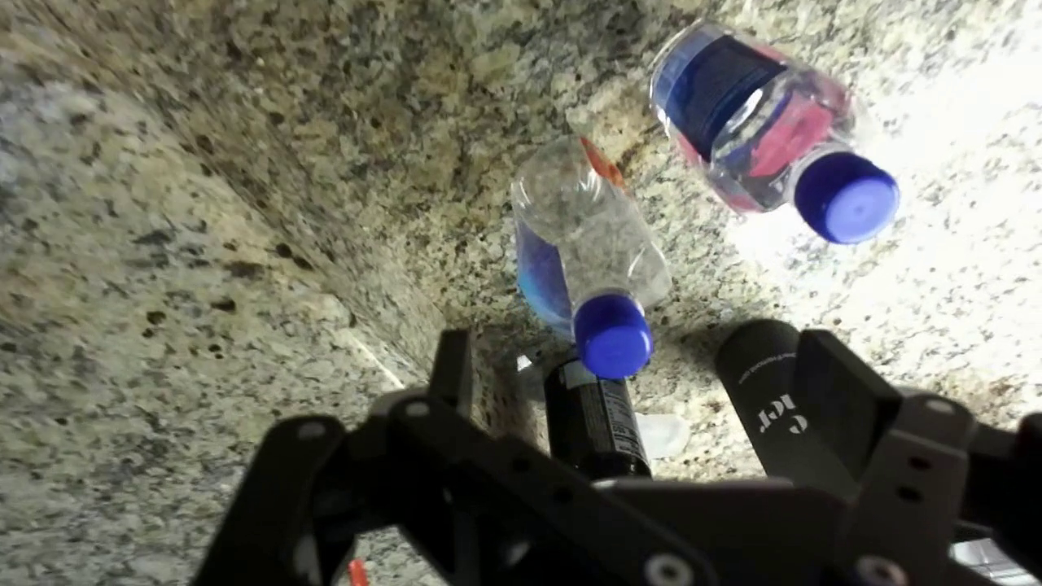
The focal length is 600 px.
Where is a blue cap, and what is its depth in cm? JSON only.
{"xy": [613, 334], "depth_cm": 23.4}
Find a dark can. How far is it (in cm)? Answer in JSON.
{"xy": [591, 420], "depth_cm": 40.5}
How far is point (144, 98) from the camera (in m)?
0.261
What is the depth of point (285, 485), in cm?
9.4
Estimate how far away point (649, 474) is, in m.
0.388
